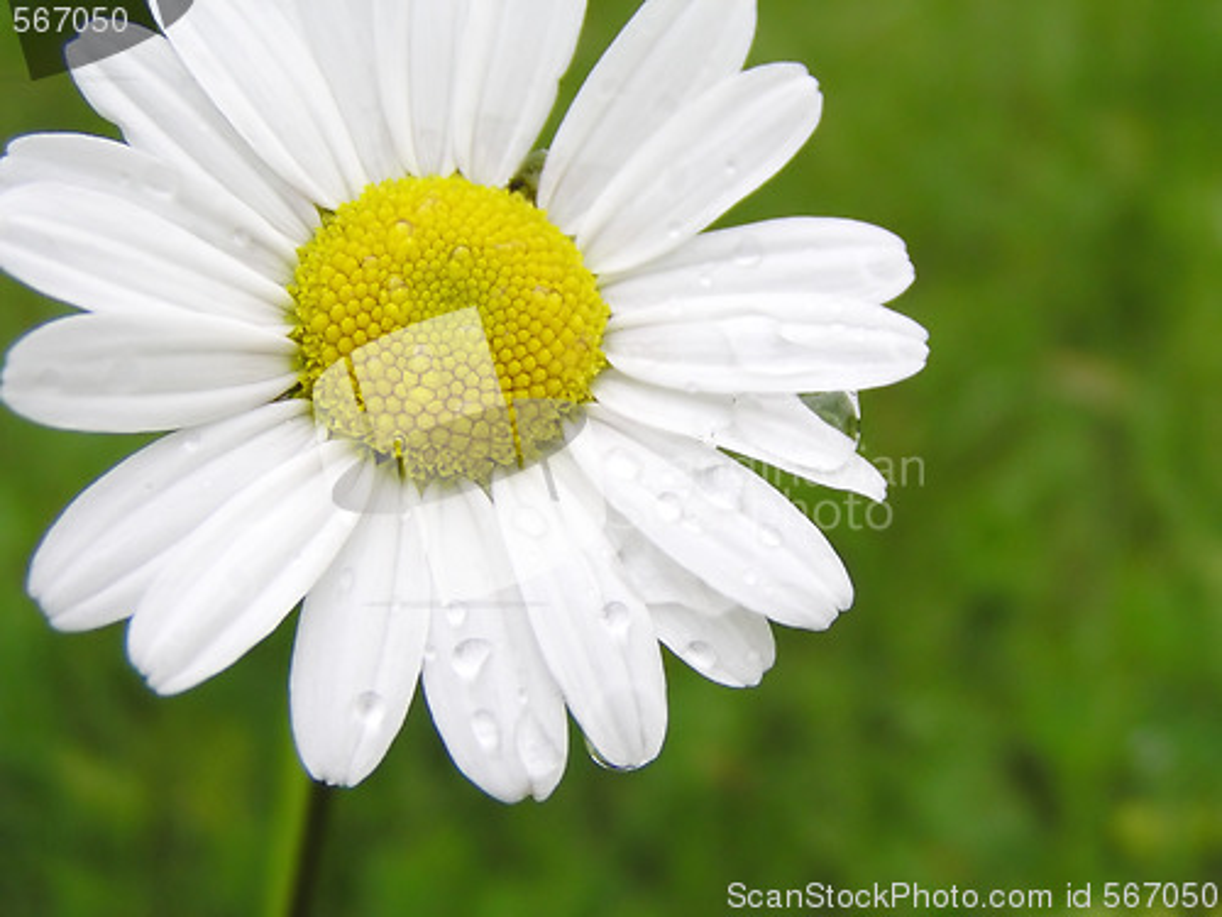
What is the depth value of the white petal near x=362, y=641 in cm? Answer: ~9.4cm
Is the yellow disc floret at less than 6cm from the camera? (Y/N) Answer: N
Find the distance between the surface at x=778, y=595 and the camera. Report lengths in cm. Answer: ~9.8cm
